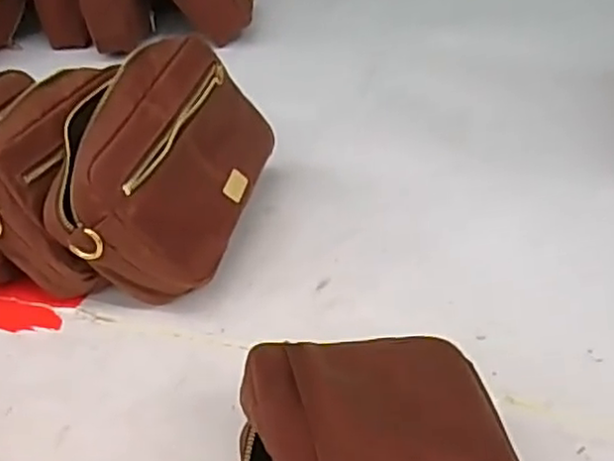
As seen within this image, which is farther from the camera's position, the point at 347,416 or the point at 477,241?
the point at 477,241

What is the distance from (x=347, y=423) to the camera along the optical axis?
0.988ft

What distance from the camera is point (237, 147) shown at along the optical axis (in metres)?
0.537

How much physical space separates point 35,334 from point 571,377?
0.352 meters

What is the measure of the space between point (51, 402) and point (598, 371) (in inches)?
13.37

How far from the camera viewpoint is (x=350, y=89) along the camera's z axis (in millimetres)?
744

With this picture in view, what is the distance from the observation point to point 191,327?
47.1 centimetres

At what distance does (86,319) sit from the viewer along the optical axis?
1.566ft

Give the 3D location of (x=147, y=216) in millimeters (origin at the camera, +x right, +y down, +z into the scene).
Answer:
(-107, -9, 447)

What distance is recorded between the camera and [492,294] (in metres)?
0.510

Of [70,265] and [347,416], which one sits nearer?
[347,416]

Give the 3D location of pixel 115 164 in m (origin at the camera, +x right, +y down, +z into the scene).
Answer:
(-0.127, -0.044, 0.440)

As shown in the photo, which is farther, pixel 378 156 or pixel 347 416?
pixel 378 156

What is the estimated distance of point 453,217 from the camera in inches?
22.57

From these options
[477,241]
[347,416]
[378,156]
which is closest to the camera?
[347,416]

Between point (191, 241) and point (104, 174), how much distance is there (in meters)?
0.077

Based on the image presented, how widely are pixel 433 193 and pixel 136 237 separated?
0.263 metres

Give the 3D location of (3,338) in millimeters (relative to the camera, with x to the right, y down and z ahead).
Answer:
(-216, 77, 455)

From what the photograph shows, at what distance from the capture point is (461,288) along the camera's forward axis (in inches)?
20.32

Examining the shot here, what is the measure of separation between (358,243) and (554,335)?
0.494 ft

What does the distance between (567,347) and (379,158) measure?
0.239 metres

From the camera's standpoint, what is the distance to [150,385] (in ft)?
1.402

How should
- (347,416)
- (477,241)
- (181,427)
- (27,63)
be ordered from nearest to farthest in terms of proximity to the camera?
(347,416)
(181,427)
(477,241)
(27,63)
